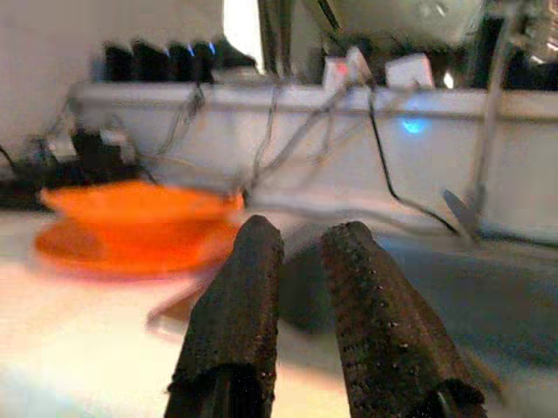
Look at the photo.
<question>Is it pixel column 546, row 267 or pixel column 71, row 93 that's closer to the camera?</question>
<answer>pixel column 546, row 267</answer>
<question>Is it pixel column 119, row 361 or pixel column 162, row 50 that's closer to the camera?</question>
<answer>pixel column 119, row 361</answer>
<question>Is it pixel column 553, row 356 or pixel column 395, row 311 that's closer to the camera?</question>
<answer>pixel column 395, row 311</answer>
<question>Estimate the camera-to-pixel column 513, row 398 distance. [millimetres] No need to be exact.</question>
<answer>about 386 millimetres</answer>
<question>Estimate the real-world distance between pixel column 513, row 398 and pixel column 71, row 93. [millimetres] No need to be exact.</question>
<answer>about 1009 millimetres</answer>
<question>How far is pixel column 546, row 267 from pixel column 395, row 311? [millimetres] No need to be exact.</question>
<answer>about 530 millimetres</answer>
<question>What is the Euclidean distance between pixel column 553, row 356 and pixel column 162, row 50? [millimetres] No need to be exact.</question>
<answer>about 939 millimetres</answer>
